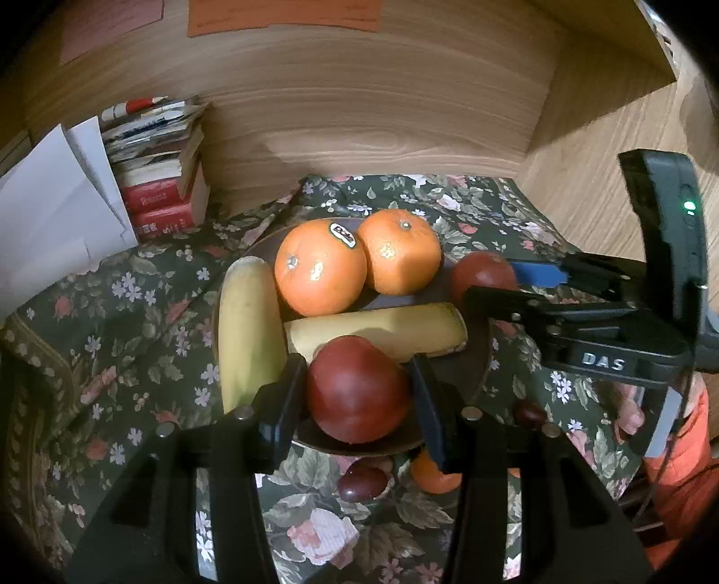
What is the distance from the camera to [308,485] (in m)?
0.120

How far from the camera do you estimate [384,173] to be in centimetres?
36.4

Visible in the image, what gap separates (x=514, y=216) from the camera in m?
0.361

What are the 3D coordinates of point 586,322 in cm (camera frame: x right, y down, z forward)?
(10.9, 1.6, 10.0)

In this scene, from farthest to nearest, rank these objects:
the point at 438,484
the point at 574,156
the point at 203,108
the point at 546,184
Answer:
1. the point at 546,184
2. the point at 574,156
3. the point at 203,108
4. the point at 438,484

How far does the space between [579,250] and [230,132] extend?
1.691 feet

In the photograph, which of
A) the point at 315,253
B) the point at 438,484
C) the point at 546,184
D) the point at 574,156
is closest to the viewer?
the point at 438,484

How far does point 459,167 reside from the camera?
0.391m

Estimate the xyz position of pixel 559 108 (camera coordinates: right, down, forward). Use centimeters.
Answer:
(32.7, -29.8, 28.6)

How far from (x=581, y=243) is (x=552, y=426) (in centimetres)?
41.5

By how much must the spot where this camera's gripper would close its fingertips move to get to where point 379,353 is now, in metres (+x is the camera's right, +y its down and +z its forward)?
(0.008, -0.009, -0.019)

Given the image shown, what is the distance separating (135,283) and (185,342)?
0.072 m

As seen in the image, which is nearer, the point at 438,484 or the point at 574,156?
the point at 438,484

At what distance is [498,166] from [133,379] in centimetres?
56.2

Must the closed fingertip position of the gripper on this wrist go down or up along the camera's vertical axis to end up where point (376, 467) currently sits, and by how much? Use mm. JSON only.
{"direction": "down", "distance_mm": 60}

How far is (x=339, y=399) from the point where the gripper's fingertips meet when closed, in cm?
3.3

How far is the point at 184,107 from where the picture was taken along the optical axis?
0.505 ft

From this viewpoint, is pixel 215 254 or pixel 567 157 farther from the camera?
pixel 567 157

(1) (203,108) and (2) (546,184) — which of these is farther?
(2) (546,184)

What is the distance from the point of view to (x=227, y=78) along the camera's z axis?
205 mm

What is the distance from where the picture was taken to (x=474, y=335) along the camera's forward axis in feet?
0.609

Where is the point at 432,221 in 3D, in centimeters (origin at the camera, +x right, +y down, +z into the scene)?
(8.2, -7.8, 30.2)

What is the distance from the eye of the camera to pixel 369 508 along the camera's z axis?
115mm

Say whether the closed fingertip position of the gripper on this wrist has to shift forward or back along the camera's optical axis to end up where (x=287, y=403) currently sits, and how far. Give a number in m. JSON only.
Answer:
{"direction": "back", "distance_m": 0.046}

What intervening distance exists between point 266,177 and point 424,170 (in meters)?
0.228

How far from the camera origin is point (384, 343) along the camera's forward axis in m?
0.152

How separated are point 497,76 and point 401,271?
35.5cm
